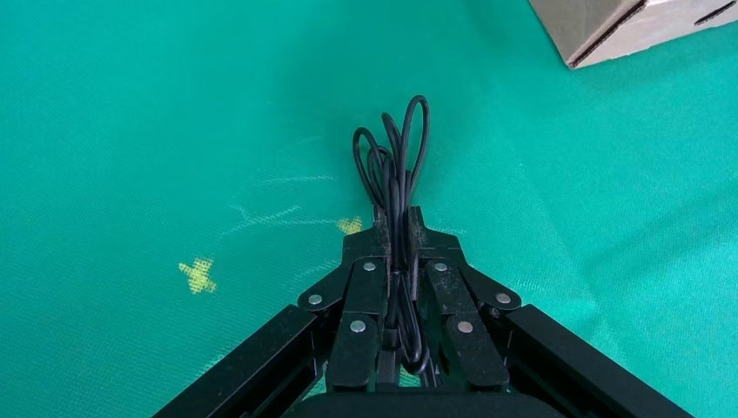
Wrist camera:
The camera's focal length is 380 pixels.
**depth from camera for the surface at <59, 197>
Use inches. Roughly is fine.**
Depth: 6 in.

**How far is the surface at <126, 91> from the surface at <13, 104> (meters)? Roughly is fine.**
Approximately 0.05 m.

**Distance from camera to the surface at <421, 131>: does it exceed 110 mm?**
yep

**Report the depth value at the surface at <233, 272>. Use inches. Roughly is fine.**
Roughly 6 in.

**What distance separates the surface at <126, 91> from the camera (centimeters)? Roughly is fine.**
I'd estimate 17 cm.

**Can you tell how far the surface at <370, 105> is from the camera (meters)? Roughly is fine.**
Approximately 0.19 m.

